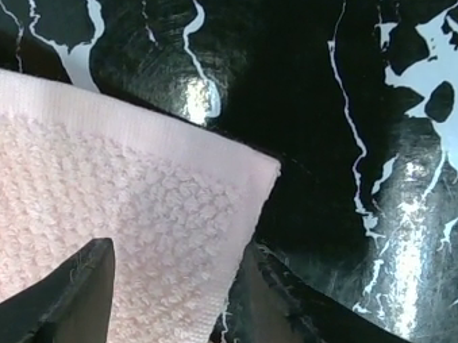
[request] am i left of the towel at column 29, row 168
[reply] no
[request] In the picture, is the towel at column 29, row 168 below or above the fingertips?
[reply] above
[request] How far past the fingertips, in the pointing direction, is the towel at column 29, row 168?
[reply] about 0.9 in
